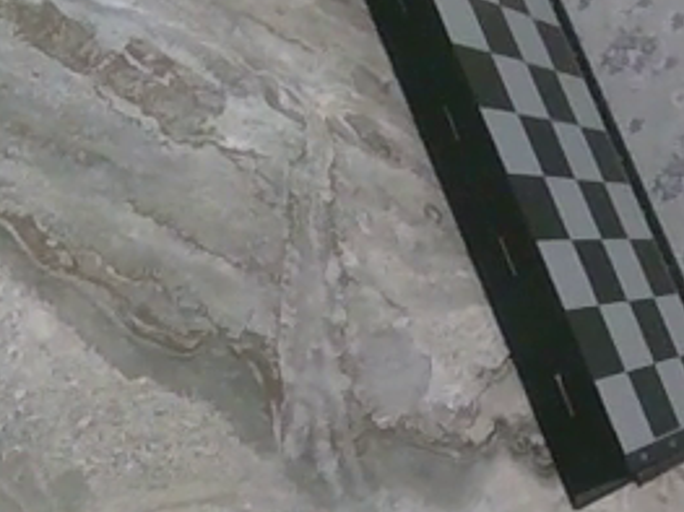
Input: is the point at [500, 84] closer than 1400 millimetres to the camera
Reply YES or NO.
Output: YES
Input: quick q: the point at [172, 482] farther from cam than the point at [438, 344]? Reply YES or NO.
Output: NO
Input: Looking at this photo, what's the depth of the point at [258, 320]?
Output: Approximately 412 millimetres
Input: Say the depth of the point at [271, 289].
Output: Approximately 424 millimetres
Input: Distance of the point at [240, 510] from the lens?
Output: Approximately 366 millimetres
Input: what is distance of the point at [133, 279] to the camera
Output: Approximately 376 millimetres
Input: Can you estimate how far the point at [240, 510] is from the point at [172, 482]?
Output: Approximately 30 millimetres
